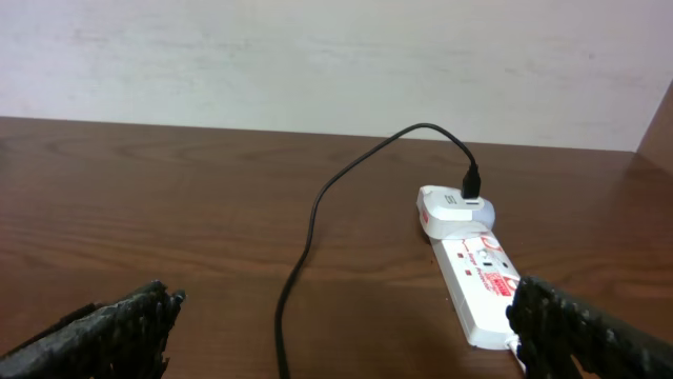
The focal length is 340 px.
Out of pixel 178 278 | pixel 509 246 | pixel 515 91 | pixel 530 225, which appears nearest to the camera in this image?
pixel 178 278

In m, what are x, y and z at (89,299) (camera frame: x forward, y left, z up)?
(0.294, 0.212, -0.097)

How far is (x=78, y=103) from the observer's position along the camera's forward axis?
598mm

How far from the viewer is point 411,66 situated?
0.56 metres

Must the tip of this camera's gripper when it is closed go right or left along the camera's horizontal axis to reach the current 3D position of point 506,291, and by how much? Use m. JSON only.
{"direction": "right", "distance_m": 0.148}

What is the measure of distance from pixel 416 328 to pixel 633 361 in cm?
24.5

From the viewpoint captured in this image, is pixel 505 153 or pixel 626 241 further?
pixel 505 153

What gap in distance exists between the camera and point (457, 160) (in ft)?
1.83

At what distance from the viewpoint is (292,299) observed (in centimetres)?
30.6

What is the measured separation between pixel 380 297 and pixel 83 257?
0.29m

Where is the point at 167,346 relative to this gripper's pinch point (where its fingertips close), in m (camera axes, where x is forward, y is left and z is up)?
(0.166, 0.127, -0.088)

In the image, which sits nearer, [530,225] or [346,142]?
[530,225]

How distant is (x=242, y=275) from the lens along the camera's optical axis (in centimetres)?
32.7

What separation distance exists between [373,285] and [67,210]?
1.201ft

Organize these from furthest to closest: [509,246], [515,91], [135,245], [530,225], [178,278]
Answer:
[515,91], [530,225], [509,246], [135,245], [178,278]

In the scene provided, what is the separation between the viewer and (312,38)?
53.6 centimetres

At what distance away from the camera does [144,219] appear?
0.39 metres

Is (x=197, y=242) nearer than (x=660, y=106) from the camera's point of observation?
Yes

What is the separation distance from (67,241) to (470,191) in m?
0.42

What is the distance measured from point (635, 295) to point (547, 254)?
0.259 feet

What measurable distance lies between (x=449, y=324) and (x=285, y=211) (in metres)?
0.22

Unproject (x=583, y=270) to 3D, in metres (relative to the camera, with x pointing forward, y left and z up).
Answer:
(0.353, -0.261, -0.086)

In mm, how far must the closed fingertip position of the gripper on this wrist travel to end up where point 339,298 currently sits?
224

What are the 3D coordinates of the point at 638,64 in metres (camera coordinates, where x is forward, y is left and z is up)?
(0.549, -0.497, 0.200)

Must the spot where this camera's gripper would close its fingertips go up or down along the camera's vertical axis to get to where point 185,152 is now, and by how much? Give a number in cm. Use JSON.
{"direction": "up", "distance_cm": 9.1}

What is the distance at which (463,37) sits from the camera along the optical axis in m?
0.53

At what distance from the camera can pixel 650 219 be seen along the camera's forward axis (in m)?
0.44
